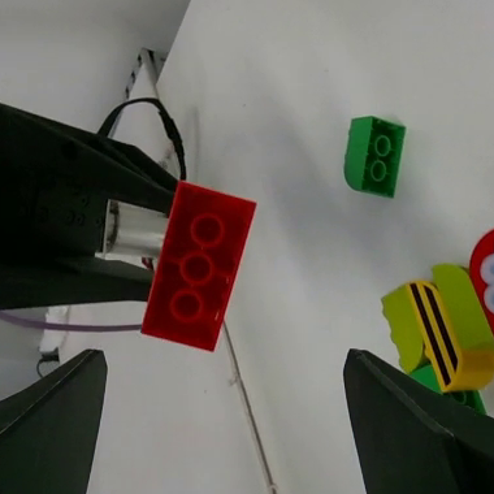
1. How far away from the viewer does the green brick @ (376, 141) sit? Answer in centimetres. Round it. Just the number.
33
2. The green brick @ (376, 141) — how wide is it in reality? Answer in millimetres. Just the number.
37
